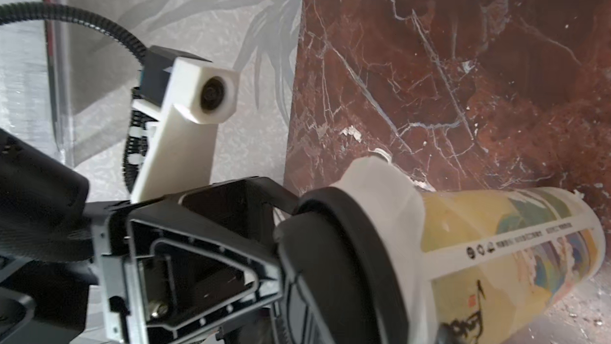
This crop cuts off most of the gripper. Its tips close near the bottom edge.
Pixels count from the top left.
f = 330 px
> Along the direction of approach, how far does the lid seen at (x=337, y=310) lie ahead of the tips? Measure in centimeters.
0.6 centimeters
